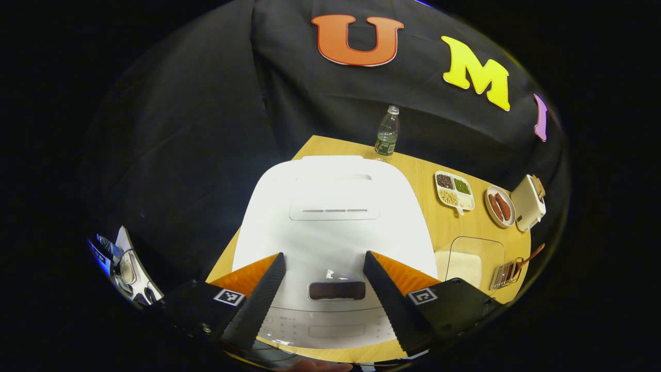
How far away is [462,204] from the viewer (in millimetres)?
345

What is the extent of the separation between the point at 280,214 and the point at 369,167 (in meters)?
0.15

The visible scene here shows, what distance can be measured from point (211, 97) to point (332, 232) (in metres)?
0.61

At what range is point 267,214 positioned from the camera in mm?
185

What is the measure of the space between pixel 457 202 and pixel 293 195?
0.42 metres

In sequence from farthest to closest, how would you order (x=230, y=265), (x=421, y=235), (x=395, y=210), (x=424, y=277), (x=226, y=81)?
(x=226, y=81) → (x=230, y=265) → (x=395, y=210) → (x=421, y=235) → (x=424, y=277)

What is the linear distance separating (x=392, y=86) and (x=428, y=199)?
0.41 meters

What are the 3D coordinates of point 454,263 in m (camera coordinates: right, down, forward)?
(0.252, 0.175, 0.229)

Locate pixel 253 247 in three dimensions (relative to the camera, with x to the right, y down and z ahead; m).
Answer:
(-0.083, 0.073, 0.156)

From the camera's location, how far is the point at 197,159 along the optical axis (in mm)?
467

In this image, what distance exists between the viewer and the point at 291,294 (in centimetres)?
12.5

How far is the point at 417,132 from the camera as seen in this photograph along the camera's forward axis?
508 millimetres

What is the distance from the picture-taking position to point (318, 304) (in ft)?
0.39

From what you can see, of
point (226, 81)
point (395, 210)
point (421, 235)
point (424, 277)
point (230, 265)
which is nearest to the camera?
point (424, 277)

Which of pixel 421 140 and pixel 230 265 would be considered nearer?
pixel 230 265

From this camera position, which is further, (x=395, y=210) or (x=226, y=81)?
(x=226, y=81)

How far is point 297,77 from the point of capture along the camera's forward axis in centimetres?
46.2

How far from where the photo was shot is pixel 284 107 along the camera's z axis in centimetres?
57.5

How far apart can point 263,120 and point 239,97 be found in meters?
0.17

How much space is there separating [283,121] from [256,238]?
613mm

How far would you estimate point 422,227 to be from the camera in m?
0.17

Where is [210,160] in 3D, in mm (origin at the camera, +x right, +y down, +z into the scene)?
(-472, -121, 520)

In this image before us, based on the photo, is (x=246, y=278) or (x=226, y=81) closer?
(x=246, y=278)
